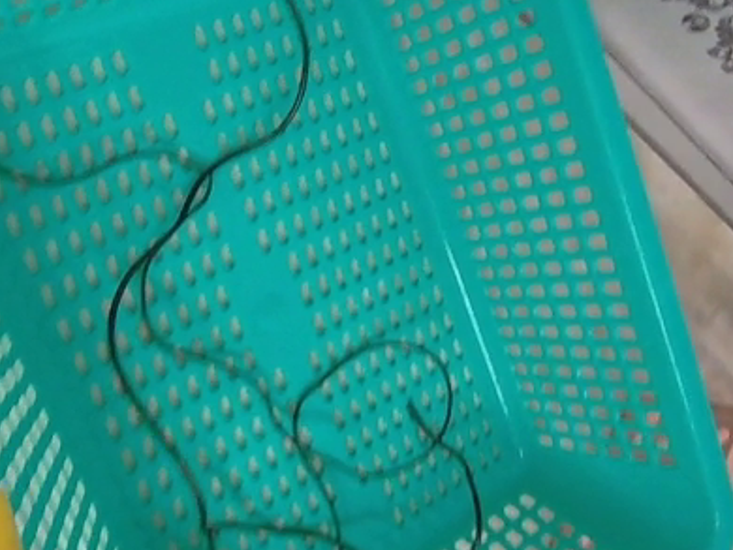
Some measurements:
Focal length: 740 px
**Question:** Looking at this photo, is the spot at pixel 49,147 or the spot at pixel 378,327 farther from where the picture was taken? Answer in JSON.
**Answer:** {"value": "spot at pixel 378,327"}

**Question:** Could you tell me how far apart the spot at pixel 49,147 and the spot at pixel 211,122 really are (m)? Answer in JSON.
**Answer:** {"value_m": 0.066}

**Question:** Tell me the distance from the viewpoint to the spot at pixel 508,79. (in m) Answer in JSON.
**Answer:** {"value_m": 0.303}

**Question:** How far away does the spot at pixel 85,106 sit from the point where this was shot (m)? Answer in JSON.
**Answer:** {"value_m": 0.297}

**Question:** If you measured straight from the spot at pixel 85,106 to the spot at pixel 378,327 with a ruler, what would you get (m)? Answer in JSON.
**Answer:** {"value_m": 0.163}

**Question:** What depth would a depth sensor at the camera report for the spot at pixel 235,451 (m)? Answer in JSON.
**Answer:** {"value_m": 0.329}

